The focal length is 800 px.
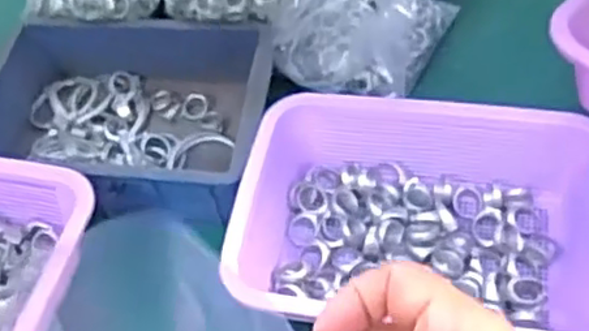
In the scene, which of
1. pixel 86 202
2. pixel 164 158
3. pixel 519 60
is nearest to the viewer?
pixel 86 202

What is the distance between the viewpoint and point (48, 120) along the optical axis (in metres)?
0.721

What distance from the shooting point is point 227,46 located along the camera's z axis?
782 millimetres

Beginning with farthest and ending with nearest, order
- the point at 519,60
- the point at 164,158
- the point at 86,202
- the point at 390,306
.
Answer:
the point at 519,60
the point at 164,158
the point at 86,202
the point at 390,306

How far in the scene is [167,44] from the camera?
78.9cm

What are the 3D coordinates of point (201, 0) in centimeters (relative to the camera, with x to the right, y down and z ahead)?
(-8.0, -14.1, 67.9)

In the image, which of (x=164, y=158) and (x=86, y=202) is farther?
(x=164, y=158)

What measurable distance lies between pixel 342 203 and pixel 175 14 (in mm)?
233

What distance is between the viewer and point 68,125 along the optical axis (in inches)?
27.91

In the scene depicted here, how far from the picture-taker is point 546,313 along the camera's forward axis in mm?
577

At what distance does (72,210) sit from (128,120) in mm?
154

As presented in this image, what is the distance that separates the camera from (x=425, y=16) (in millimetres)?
742

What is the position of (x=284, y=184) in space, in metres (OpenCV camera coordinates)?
(-0.008, 0.015, 0.632)

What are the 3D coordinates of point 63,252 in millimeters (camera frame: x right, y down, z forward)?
(-161, 60, 556)

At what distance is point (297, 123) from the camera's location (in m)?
0.644

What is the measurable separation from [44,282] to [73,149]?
0.563 feet

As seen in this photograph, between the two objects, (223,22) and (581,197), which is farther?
(223,22)

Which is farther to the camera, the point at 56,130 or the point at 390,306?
the point at 56,130

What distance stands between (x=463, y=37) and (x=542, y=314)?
0.997 feet

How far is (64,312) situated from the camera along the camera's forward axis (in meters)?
0.589

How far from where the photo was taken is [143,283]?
609mm

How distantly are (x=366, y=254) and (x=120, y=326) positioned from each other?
0.192 m

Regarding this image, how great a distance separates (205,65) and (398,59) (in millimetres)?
214
